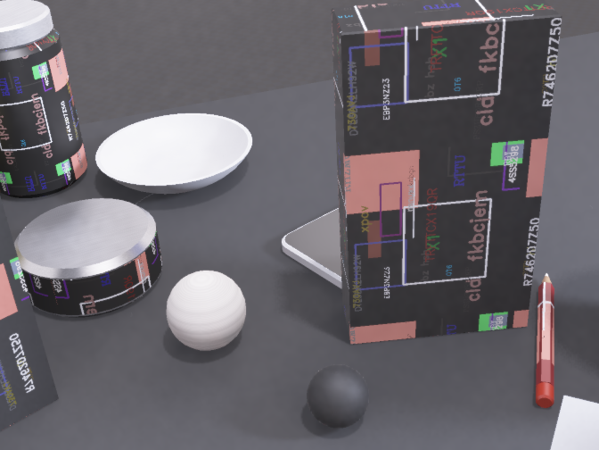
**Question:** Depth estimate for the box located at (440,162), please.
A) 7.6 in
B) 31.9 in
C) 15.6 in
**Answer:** C

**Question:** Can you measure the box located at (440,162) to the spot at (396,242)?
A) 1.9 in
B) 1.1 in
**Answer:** A

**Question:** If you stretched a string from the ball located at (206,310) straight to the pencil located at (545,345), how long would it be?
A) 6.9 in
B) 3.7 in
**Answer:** A

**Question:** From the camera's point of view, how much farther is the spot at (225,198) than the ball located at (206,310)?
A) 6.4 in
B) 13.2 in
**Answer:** A

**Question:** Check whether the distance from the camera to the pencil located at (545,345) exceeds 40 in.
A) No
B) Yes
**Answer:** A

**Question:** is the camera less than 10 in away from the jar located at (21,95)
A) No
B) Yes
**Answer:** A

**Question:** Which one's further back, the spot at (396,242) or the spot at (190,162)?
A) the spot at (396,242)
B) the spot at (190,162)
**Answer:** B

